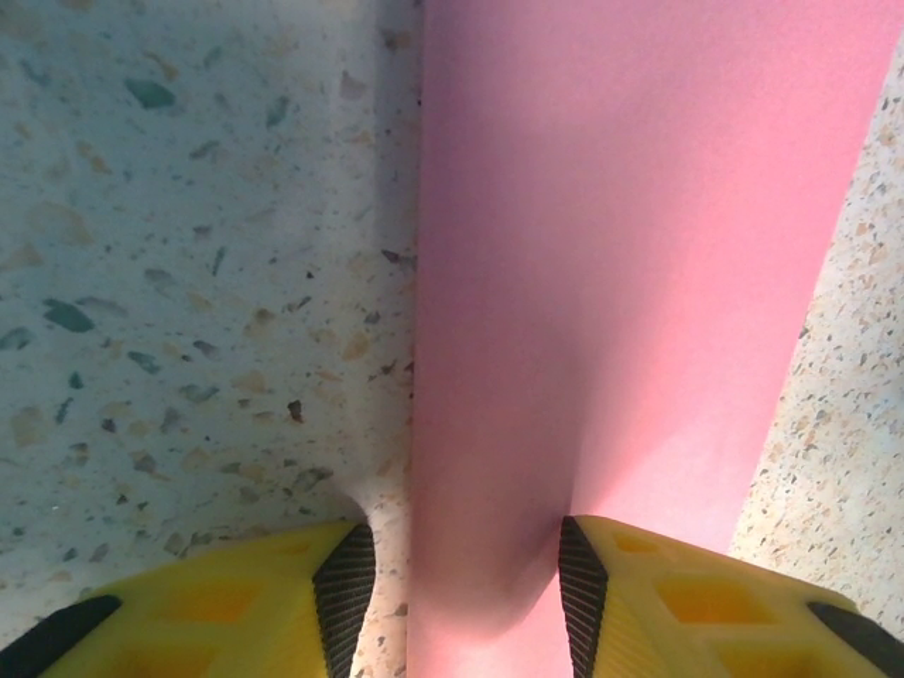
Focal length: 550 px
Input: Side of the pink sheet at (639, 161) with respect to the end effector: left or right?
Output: right
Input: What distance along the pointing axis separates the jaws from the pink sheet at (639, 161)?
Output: 1.8 cm
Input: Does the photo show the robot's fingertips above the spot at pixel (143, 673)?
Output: yes
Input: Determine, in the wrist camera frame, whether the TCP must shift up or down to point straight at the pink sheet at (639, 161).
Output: up
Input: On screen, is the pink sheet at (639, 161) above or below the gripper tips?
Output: above
